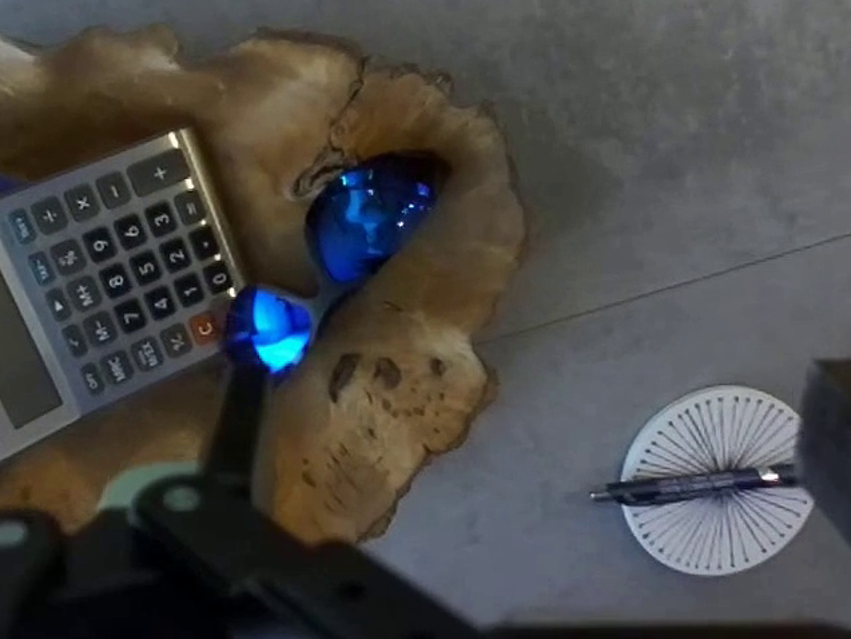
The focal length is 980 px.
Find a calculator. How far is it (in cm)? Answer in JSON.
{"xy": [118, 300], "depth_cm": 42.9}
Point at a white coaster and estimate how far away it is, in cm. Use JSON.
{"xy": [712, 547], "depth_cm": 51.2}
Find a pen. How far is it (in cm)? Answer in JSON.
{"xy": [664, 489], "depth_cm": 50.2}
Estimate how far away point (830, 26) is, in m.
0.465
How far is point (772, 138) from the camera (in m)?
0.476
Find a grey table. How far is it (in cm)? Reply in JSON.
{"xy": [772, 32], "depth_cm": 46.5}
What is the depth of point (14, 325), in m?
0.411
